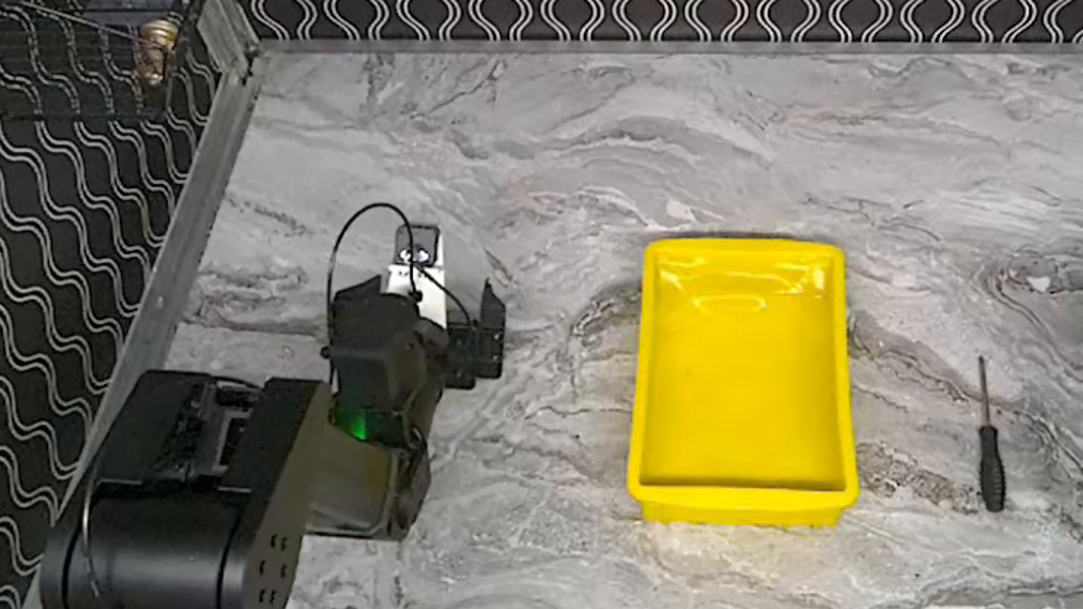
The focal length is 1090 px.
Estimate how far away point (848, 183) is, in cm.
111.7
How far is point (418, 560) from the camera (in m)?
0.873
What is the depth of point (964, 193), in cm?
111.0
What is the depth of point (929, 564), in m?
0.874
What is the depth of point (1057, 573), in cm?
87.0
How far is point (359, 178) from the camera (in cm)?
112.1
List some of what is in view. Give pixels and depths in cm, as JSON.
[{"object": "yellow plastic bin", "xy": [739, 414], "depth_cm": 94.5}]
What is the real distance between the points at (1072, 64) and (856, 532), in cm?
59.8
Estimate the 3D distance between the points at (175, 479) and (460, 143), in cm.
62.6
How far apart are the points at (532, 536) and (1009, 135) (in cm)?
63.1
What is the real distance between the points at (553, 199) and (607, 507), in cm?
32.5
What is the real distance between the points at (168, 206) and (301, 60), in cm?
21.3
